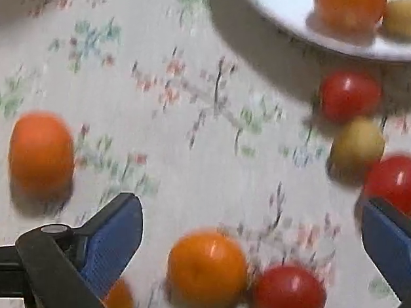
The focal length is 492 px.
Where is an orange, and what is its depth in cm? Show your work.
Pixel: (207, 271)
Endpoints: (166, 274), (249, 274)
Span in the image = 249 - 166 = 83 px
Physical span ≈ 3.2 cm
Depth = focal length * physical span / span in the image = 492 * 3.2 / 83 = 19.0 cm
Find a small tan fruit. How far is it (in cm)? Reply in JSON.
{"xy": [403, 19], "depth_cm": 27.5}
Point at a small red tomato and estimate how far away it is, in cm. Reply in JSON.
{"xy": [288, 296], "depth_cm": 17.7}
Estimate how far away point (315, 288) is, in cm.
18.2
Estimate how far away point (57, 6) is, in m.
0.288
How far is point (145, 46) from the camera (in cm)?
27.6
